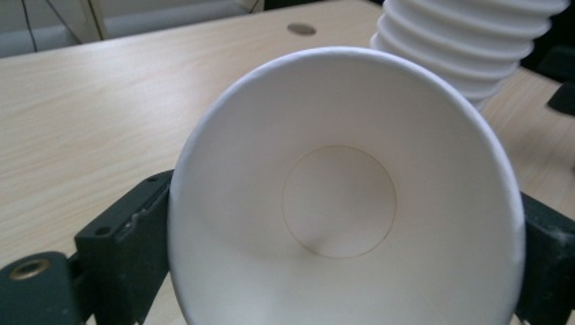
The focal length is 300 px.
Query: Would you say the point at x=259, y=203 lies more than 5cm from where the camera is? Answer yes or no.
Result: Yes.
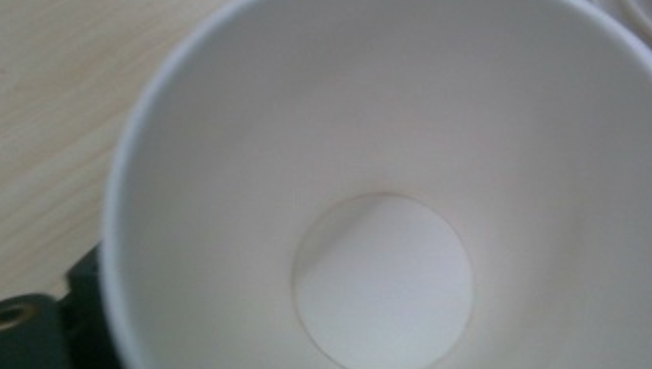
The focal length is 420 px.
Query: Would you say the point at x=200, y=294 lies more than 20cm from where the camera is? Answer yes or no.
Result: No.
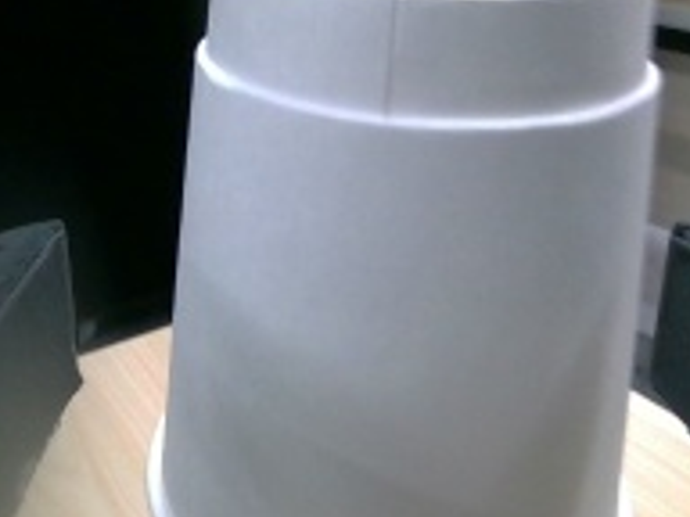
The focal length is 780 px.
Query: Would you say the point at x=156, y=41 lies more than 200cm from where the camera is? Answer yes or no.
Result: No.
